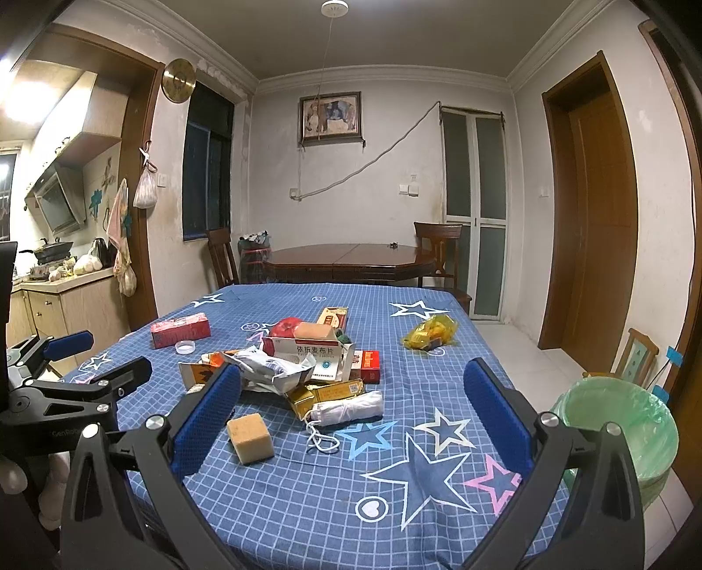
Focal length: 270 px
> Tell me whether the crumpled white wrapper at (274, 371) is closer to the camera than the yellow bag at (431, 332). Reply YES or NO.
YES
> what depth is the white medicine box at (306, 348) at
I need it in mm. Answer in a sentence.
In camera coordinates, the white medicine box at (306, 348) has a depth of 365 mm.
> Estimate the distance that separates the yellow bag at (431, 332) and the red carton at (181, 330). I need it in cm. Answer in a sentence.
The actual distance between the yellow bag at (431, 332) and the red carton at (181, 330) is close to 49.0 cm.
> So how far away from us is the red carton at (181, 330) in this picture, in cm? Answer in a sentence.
The red carton at (181, 330) appears at a camera distance of 46.6 cm.
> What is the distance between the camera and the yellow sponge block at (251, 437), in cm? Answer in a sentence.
The distance from the camera to the yellow sponge block at (251, 437) is 22.1 cm.
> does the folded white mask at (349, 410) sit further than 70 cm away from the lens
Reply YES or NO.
NO
